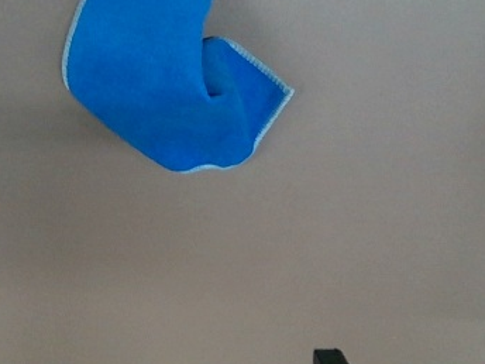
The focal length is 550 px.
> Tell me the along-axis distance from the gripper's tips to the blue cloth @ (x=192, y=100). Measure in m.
0.232 m from the fingertips.
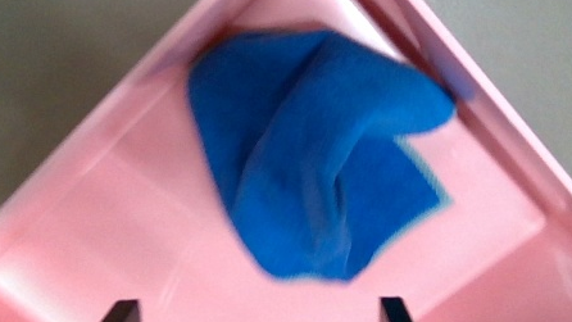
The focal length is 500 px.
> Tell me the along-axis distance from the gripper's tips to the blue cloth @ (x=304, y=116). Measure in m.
0.078 m from the fingertips.
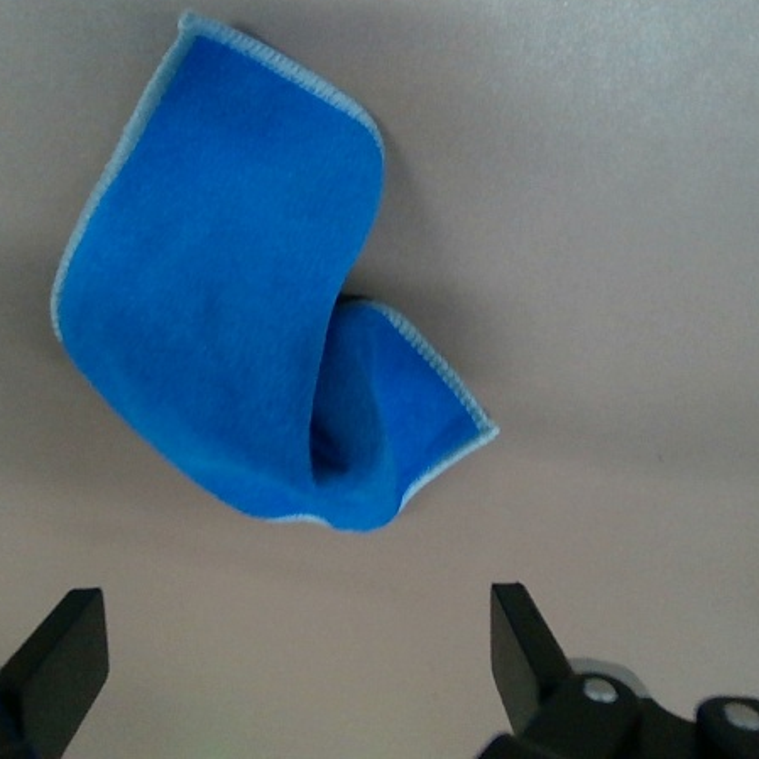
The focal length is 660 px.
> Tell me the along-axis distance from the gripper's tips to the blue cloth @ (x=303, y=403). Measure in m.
0.043 m from the fingertips.
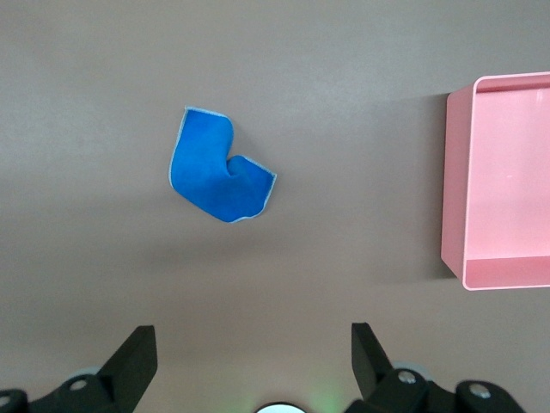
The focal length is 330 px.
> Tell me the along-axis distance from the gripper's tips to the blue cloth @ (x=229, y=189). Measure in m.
0.386 m from the fingertips.
